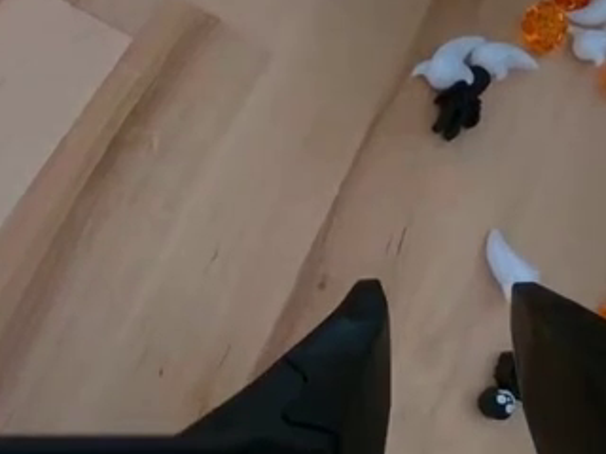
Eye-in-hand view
1. Which would the camera see as farther away: the point at (x=349, y=40) or the point at (x=101, y=275)? Answer in JSON.
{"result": "point at (x=349, y=40)"}
2. What's the camera's distance to the point at (x=428, y=318)? [inches] Answer in JSON.
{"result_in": 9.3}
3. Need the closer of the point at (x=91, y=318) and the point at (x=570, y=103) to the camera. Answer in JSON.
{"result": "point at (x=91, y=318)"}
